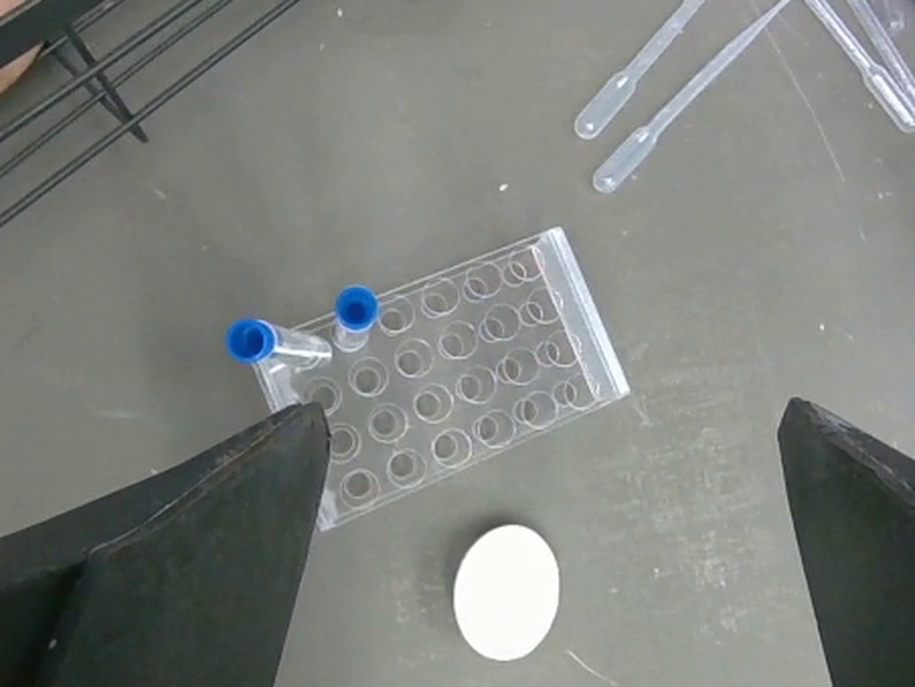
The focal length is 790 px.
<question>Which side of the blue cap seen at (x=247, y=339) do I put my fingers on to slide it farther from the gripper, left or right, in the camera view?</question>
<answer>Right</answer>
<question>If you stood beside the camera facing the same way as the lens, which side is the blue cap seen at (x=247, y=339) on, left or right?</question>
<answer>Left</answer>
